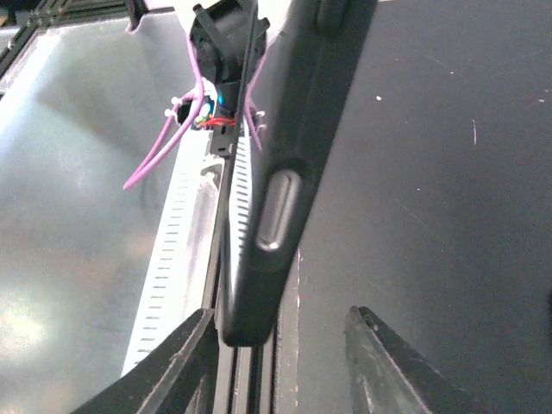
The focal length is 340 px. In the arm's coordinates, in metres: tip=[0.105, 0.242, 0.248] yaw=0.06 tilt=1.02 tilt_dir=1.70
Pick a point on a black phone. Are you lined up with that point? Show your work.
Black phone: pixel (296, 90)
Spot straight below the gripper: (282, 325)
Error right in the picture ≈ 0.009 m
Error up in the picture ≈ 0.020 m
Picture right, in the arm's axes = (cos(yaw), sin(yaw)) = (cos(0.06), sin(0.06)) = (0.998, 0.060)
Picture up, in the arm's axes = (-sin(yaw), cos(yaw)) = (-0.060, 0.998)
Move = error right × picture right + error up × picture up = 0.009 × (0.998, 0.060) + 0.020 × (-0.060, 0.998) = (0.008, 0.021) m
New position = tip + move = (0.105, 0.242) + (0.008, 0.021) = (0.113, 0.263) m
Length of the move = √(0.008² + 0.021²) = 0.022 m
Lined up (within 0.02 m)? 0.022 ≥ 0.02, so no
